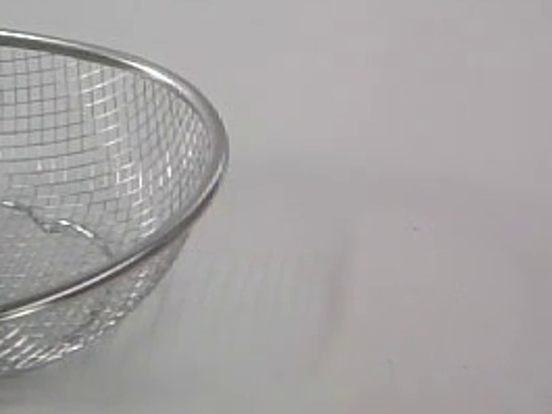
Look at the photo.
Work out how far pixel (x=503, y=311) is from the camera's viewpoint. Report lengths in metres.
0.391 m
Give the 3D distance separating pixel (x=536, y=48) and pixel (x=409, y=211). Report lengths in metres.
0.191 m
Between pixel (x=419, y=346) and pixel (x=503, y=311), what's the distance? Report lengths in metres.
0.039 m
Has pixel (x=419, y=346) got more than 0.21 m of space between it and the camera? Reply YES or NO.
YES
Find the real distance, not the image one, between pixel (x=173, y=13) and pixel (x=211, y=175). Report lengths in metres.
0.325 m
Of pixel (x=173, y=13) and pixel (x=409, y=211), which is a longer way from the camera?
pixel (x=173, y=13)
